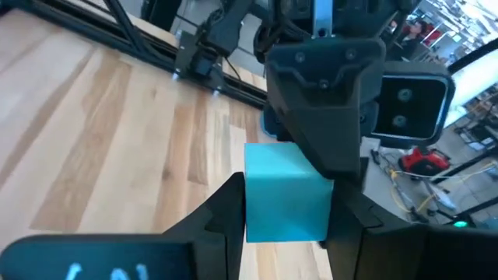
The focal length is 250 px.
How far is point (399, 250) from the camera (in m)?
0.050
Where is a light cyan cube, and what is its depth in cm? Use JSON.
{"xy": [288, 189], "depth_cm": 9.1}
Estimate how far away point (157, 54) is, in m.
0.596
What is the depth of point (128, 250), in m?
0.036
